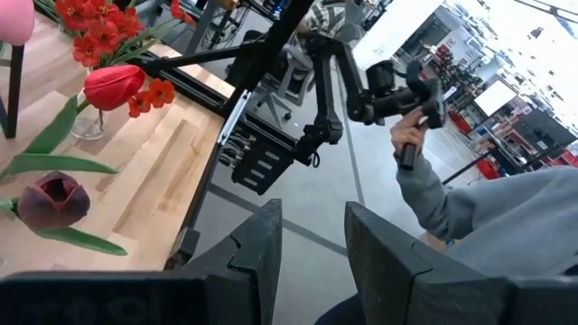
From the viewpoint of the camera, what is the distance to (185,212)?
0.55 metres

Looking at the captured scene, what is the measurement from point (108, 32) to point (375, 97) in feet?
1.83

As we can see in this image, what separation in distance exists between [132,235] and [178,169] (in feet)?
0.58

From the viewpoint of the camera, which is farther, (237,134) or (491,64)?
(491,64)

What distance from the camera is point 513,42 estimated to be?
169.16 inches

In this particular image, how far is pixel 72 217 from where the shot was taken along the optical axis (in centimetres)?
16.8

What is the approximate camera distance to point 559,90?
12.962 ft

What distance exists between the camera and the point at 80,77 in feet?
1.99

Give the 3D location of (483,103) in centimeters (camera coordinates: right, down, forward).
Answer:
(311.9, -99.1, 468.7)

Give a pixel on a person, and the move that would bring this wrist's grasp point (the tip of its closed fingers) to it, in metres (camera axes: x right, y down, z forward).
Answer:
(478, 203), offset (0.371, 0.060, 0.481)

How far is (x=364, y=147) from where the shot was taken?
3.52 metres

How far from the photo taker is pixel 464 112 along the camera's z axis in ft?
16.17

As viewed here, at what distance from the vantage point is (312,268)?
1.79 meters

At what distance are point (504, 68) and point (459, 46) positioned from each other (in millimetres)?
772

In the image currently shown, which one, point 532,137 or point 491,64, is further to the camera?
point 491,64

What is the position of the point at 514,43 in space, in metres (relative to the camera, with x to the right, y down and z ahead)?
(3.317, -1.794, 4.290)

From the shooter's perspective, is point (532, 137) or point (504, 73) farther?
point (504, 73)

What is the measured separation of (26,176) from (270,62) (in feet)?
1.67
